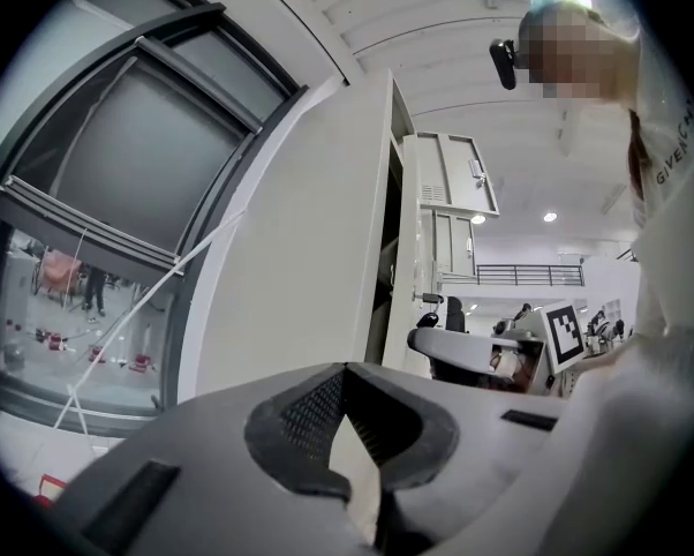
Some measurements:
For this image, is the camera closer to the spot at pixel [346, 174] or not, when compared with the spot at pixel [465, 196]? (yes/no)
Yes
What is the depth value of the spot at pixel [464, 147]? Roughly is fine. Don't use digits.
Fifty-three centimetres
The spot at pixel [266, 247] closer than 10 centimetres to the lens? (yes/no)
No
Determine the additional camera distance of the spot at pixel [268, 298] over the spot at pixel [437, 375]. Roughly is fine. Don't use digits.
Seven centimetres
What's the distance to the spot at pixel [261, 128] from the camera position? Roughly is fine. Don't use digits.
Seventy centimetres
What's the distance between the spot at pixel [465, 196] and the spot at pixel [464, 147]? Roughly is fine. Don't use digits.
Thirty centimetres
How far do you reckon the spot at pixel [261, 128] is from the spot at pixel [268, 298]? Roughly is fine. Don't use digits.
One hundred centimetres
